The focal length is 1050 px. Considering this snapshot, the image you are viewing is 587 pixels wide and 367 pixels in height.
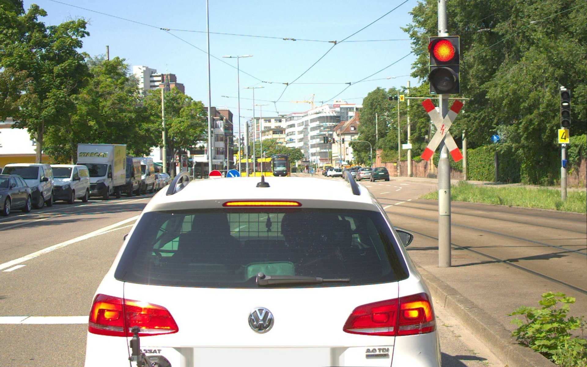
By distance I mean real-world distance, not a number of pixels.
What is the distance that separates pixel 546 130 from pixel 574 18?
589cm

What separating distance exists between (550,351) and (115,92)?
191ft

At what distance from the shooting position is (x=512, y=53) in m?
57.2

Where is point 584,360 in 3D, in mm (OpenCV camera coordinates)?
(2036, 1251, 7291)

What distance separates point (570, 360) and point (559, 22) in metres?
48.9

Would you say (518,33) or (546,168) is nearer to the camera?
(518,33)

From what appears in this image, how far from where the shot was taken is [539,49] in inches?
2198

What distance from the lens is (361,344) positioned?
14.6 feet

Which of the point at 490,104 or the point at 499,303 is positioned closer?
the point at 499,303

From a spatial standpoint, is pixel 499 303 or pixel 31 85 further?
pixel 31 85

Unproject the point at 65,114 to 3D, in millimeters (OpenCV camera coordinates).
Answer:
(-11928, -3446, 55317)

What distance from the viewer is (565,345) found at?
7.56m

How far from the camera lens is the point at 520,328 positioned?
7.65 m

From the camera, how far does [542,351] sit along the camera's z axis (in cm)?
768

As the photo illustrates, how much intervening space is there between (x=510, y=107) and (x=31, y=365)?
47.2 meters

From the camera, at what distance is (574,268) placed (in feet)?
44.7

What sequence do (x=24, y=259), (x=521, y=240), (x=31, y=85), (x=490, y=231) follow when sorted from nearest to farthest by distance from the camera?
(x=24, y=259)
(x=521, y=240)
(x=490, y=231)
(x=31, y=85)

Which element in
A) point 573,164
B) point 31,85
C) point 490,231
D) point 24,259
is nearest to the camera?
point 24,259

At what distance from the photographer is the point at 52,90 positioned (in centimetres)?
5471

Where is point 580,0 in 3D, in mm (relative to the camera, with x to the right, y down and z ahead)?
(14818, -9108, 53668)

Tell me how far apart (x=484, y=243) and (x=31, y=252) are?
8008mm

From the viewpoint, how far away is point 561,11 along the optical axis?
52739 millimetres

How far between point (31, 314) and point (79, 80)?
149 feet
